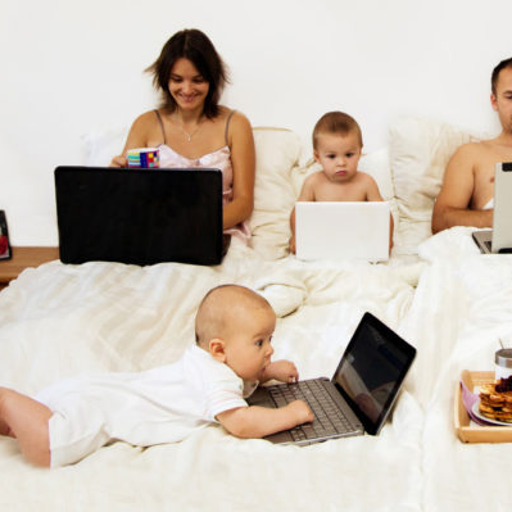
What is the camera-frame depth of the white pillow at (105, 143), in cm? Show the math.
Opposite edges: (82, 146), (124, 146)
Physical span across the line of sight ~ 13.9 cm
Span in pixels = 124 - 82 = 42 px
Focal length ~ 760 px
Depth = focal length * physical span / span in pixels = 760 * 13.9 / 42 = 251.5 cm
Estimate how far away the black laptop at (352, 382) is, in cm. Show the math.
Opposite edges: (270, 442), (411, 344)
Physical span across the line of sight ~ 28.9 cm
Span in pixels = sqrt((411 - 270)**2 + (442 - 344)**2) = 172 px
Depth = focal length * physical span / span in pixels = 760 * 28.9 / 172 = 127.7 cm
